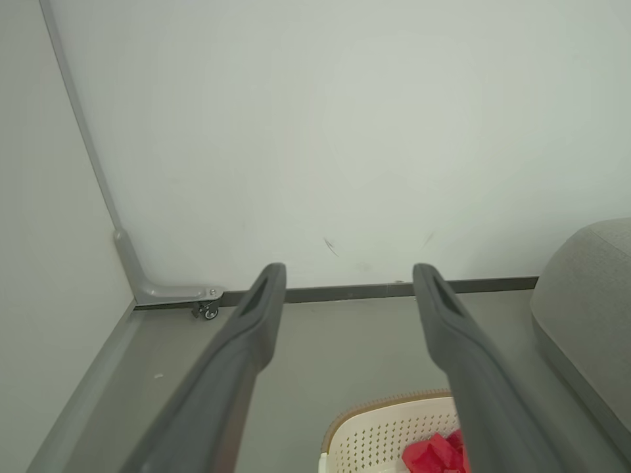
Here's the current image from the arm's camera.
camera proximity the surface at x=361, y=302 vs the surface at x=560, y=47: the surface at x=560, y=47
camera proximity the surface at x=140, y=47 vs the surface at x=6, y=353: the surface at x=6, y=353
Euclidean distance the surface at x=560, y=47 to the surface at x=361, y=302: 745 millimeters
